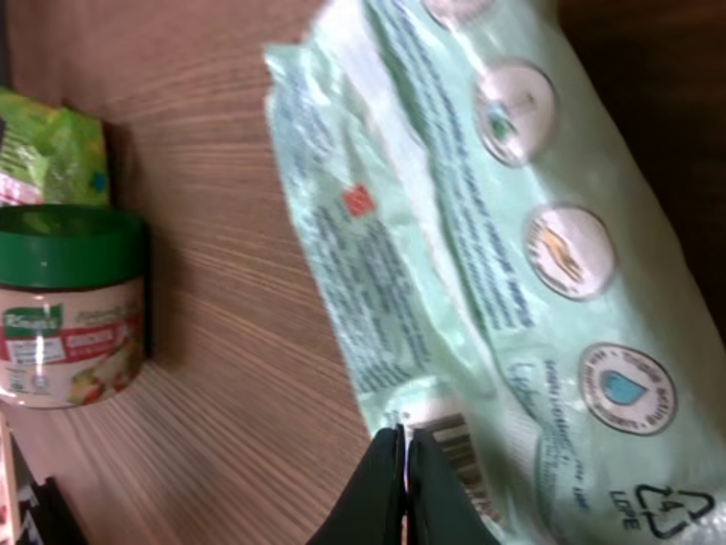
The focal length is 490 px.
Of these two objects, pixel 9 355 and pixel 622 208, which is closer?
pixel 622 208

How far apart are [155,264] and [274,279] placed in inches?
4.37

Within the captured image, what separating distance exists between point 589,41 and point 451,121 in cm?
3.5

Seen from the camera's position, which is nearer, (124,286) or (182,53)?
(182,53)

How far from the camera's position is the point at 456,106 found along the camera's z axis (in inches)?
2.82

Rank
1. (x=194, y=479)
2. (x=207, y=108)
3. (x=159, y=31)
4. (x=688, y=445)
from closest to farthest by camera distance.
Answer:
(x=688, y=445)
(x=207, y=108)
(x=159, y=31)
(x=194, y=479)

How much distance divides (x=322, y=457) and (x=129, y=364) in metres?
0.138

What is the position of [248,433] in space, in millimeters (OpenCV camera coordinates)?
(-45, 64, 199)

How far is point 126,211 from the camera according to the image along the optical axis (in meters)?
0.277

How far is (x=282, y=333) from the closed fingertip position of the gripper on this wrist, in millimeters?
87

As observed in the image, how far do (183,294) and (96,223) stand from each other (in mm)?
56

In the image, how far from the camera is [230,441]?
212mm

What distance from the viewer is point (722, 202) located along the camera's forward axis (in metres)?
0.071

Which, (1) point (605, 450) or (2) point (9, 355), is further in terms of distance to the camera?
(2) point (9, 355)

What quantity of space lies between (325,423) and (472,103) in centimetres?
11.9

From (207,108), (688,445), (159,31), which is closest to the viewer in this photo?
(688,445)

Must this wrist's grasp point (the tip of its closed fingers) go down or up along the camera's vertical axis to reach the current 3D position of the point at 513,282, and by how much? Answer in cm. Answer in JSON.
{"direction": "up", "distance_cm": 3.3}

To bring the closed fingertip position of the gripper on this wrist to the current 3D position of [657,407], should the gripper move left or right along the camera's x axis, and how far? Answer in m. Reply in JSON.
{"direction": "right", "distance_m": 0.030}

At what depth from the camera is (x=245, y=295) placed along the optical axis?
18.8 centimetres

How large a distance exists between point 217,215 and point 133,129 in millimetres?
95

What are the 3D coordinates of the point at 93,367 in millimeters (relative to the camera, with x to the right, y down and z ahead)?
(-123, 43, 235)

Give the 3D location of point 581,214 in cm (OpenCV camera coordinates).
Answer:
(2.8, -0.8, 6.1)

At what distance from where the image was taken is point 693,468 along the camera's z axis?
0.196ft

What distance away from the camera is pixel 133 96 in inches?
9.89

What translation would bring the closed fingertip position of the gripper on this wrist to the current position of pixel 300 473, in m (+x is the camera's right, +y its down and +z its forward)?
(-0.030, 0.036, 0.080)

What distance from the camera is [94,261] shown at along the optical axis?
0.225m

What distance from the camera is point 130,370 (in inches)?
10.06
